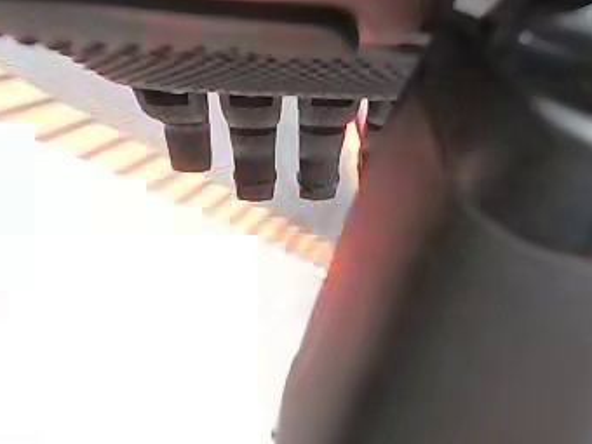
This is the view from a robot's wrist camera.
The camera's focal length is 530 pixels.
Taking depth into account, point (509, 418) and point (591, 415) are 0.009 m apart.
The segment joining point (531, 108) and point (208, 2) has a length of 0.038 m.
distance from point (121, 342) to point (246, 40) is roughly 0.662 m
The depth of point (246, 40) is 0.071 m.
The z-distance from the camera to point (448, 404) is 0.063 m.
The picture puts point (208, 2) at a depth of 0.062 m.
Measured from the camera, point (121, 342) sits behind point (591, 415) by 0.608 m.
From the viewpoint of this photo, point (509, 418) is 0.062 m away.
